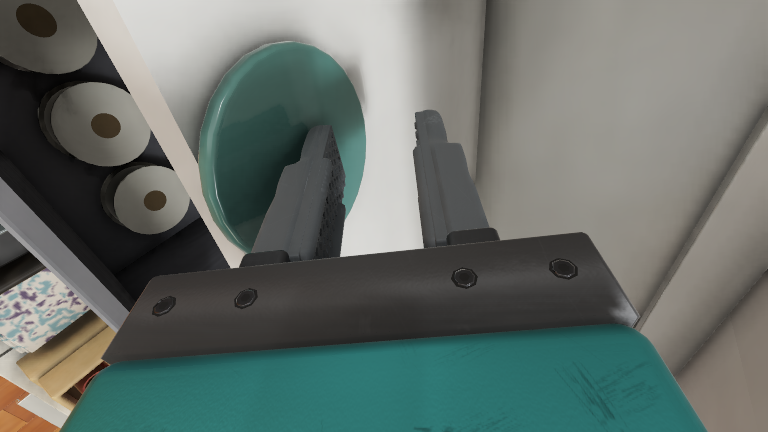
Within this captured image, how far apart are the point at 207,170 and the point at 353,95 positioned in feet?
0.275

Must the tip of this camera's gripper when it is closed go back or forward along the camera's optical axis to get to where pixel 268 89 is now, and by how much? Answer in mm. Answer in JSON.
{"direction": "back", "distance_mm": 29}

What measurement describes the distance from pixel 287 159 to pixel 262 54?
39mm

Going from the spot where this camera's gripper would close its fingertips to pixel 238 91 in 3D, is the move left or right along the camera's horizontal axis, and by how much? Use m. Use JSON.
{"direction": "left", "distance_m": 0.046}

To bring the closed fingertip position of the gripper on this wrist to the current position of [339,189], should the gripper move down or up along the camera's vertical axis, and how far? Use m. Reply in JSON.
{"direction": "down", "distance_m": 0.020}

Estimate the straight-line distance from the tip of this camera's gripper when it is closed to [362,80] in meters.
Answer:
0.054

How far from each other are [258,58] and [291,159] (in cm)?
3.9

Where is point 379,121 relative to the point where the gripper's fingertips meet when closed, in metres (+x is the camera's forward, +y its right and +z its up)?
(0.057, 0.000, 0.027)

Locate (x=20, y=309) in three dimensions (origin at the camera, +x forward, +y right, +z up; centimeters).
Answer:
(46.2, -50.7, -13.1)

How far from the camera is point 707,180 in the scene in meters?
0.324

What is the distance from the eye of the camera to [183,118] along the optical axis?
10.5 cm

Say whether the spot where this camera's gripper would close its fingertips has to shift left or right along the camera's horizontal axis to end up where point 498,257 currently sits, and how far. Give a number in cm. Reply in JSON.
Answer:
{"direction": "right", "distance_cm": 2.5}

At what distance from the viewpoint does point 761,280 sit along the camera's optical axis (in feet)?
1.086

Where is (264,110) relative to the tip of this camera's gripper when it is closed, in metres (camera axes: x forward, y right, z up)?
(-0.028, -0.041, 0.007)

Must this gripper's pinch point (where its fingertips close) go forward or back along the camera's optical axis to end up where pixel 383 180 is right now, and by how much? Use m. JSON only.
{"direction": "forward", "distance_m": 0.078}

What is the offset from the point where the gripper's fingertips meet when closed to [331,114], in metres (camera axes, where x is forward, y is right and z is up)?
(0.004, -0.022, 0.016)

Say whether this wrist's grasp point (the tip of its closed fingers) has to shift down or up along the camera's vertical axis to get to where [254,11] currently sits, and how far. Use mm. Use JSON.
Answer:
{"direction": "up", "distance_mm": 41}

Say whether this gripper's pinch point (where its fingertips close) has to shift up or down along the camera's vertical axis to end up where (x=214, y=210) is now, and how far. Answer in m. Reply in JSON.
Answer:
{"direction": "down", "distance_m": 0.030}

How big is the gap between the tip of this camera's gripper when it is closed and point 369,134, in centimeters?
5.4

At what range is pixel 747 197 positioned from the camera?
30.0cm
